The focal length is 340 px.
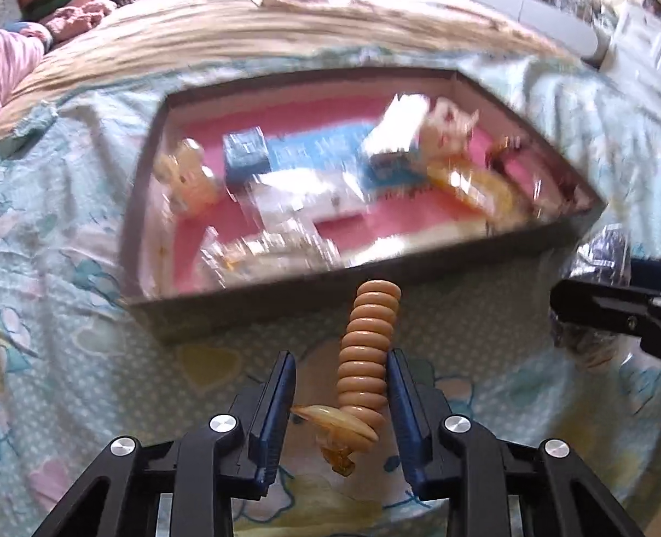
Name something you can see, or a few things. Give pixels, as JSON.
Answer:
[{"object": "beaded bracelet", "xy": [366, 352]}, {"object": "tray", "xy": [350, 287]}]

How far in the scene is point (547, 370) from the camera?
14.6 centimetres

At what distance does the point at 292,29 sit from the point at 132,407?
0.60 metres

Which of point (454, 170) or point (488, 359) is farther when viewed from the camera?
point (454, 170)

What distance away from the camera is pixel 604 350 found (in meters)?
0.11

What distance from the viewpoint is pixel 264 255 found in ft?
0.52

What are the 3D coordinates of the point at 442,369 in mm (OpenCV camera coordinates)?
(53, 48, 149)

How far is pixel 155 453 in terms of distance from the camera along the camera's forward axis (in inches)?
2.72

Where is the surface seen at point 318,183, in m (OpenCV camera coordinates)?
(-0.007, -0.053, 0.204)

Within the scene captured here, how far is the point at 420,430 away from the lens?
7.5 centimetres

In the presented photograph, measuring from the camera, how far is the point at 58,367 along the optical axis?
0.439ft

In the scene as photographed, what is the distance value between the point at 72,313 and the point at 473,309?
22.8 cm

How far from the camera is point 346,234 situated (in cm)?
19.6

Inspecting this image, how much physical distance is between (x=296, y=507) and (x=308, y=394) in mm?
51

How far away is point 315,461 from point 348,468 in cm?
2.7

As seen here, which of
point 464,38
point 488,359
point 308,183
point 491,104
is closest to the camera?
point 488,359

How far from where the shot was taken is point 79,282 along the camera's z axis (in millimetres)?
166

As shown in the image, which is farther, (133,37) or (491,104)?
(133,37)
